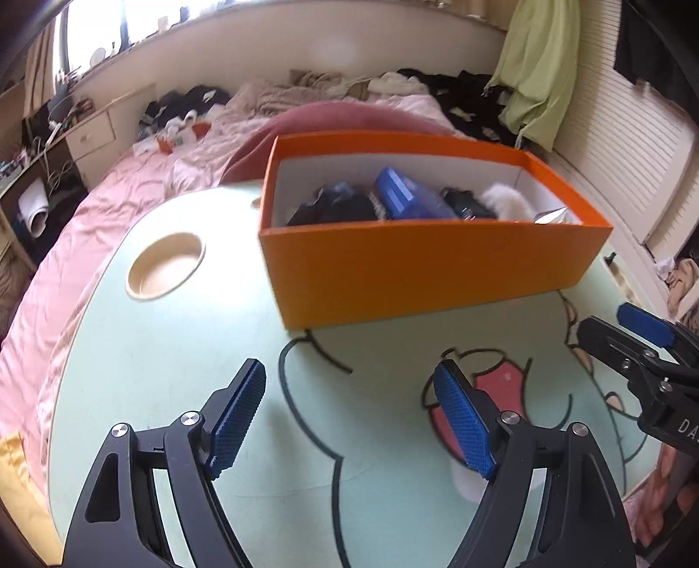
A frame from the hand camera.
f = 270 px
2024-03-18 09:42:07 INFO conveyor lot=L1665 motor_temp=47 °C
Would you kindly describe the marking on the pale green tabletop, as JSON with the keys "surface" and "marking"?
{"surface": "pale green tabletop", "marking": "cartoon-style drawing with black outlines and a pinkish-red mouth shape"}

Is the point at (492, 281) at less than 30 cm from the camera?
yes

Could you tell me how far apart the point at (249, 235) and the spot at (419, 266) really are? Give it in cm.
about 14.3 cm

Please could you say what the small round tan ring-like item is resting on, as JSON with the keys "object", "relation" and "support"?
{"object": "round tan ring-like item", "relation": "on", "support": "table"}

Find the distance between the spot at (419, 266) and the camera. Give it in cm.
about 12.6 cm

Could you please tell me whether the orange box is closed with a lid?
No, the orange box is open at the top.

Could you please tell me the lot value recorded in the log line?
The lot is L1665.

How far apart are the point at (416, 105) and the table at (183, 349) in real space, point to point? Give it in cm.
about 77.4 cm

